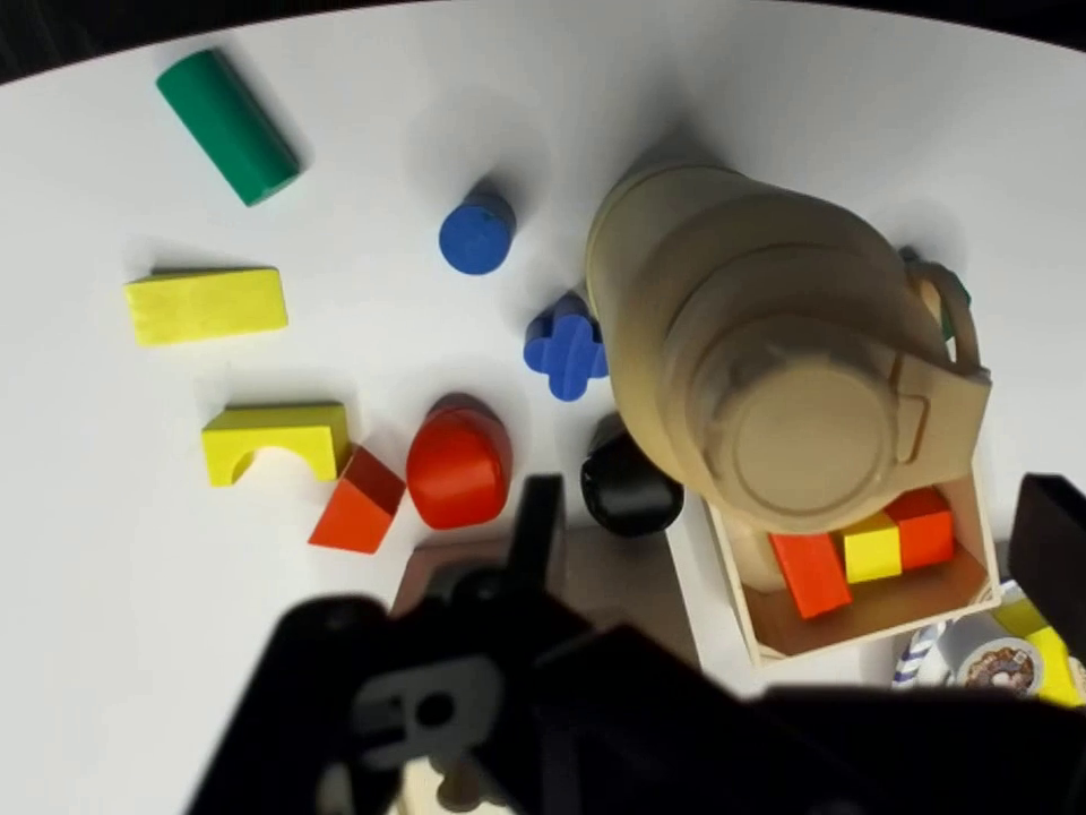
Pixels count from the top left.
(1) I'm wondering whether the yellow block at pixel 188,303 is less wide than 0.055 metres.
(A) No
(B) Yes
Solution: (B)
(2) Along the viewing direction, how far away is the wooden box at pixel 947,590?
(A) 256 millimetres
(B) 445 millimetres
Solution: (B)
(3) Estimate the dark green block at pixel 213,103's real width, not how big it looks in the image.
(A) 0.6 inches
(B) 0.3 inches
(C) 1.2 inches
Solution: (C)
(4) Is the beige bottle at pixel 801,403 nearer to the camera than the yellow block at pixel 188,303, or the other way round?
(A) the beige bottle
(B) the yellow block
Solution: (A)
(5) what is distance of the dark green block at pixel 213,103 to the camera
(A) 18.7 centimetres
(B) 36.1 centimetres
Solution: (B)
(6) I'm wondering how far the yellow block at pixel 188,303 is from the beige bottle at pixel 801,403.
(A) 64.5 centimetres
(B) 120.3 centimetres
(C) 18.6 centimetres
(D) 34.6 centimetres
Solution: (D)
